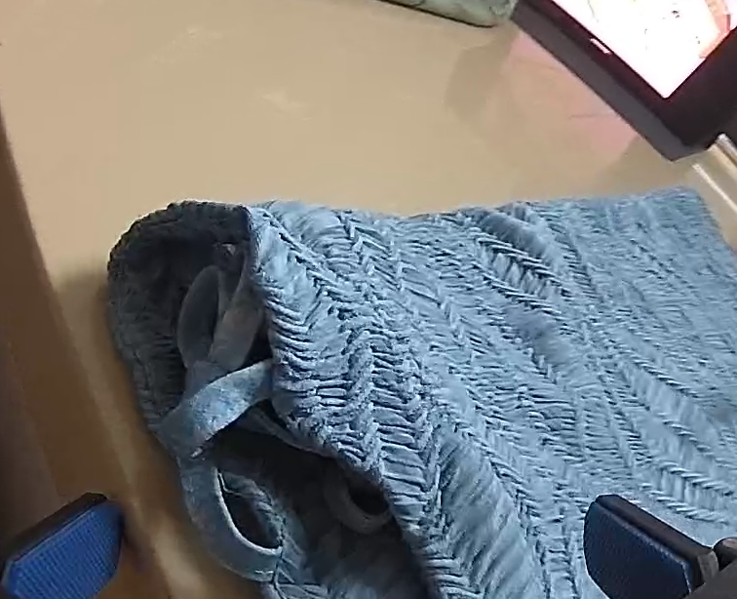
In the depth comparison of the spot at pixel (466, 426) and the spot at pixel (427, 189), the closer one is the spot at pixel (466, 426).
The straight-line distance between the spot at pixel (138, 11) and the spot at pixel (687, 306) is 30.2 centimeters.
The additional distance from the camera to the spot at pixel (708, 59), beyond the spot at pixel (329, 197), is 39.2 centimeters.
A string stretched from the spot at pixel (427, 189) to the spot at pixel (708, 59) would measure 51.5 centimeters.
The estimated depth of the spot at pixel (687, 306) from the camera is 35.0 centimeters.
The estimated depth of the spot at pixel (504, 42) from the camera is 55.6 centimeters.
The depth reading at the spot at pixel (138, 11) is 29.0 centimeters.
